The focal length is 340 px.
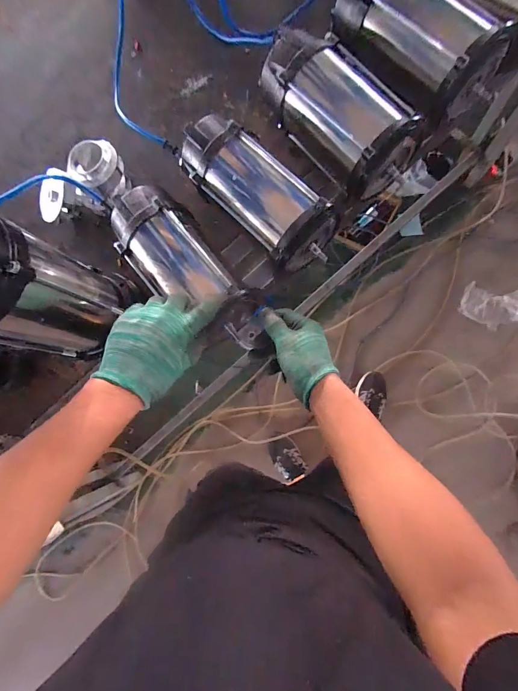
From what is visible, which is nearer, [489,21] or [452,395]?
[489,21]

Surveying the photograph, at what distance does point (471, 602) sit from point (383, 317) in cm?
114.4

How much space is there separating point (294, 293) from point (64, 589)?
1.561m

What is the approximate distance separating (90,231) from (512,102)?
1.289m

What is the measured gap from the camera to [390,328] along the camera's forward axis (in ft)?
4.346

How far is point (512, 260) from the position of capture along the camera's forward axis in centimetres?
134.3

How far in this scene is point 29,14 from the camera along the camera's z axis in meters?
0.756

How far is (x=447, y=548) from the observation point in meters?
0.287

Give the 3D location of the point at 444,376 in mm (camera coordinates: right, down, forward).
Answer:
(677, 113, 1235)

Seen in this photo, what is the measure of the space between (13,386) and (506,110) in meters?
1.535

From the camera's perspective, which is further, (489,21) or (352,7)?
(352,7)

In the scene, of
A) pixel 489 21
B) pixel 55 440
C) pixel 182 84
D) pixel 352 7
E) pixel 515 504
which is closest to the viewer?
pixel 55 440

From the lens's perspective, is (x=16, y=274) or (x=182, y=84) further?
(x=182, y=84)

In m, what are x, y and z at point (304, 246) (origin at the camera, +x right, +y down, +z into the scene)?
(0.068, -0.146, 0.502)

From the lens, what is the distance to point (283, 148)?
600 millimetres

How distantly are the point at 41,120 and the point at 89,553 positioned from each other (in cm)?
158.4

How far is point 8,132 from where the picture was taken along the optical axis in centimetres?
72.4

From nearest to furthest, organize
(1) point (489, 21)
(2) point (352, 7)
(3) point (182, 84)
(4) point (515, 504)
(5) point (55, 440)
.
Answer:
(5) point (55, 440) → (1) point (489, 21) → (2) point (352, 7) → (3) point (182, 84) → (4) point (515, 504)

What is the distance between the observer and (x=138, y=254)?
52.6 cm

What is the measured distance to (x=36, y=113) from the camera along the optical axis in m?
0.709

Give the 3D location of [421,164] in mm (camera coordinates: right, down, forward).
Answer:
(626, -693, 1298)

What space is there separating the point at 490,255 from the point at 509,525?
103.7 centimetres

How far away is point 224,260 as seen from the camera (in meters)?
0.589
